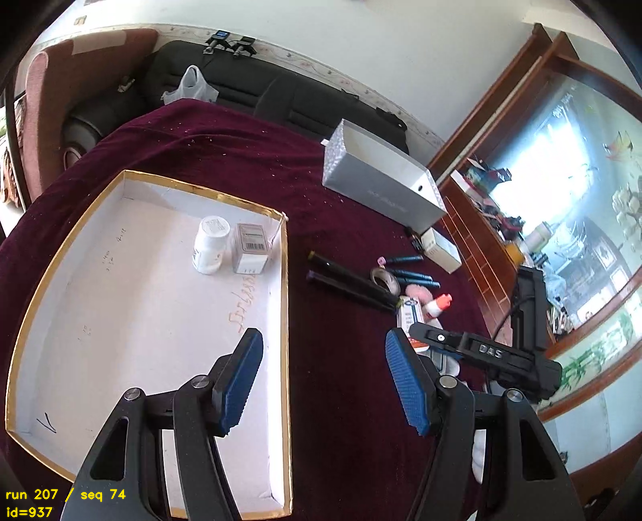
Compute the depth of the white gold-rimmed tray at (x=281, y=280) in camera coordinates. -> approximately 9.6 inches
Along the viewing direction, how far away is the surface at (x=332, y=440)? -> approximately 7.7 inches
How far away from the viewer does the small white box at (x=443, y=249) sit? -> approximately 20.6 inches
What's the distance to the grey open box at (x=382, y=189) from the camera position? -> approximately 18.9 inches
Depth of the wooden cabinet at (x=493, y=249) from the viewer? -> approximately 37.8 inches
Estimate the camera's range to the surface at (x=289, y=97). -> approximately 44.7 inches
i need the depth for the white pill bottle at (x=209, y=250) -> approximately 8.6 inches
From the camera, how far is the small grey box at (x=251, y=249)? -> approximately 9.9 inches
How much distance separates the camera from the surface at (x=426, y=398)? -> approximately 2.6 inches
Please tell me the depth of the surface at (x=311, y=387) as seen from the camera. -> approximately 8.9 inches
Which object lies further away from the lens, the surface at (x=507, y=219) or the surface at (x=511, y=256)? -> the surface at (x=507, y=219)
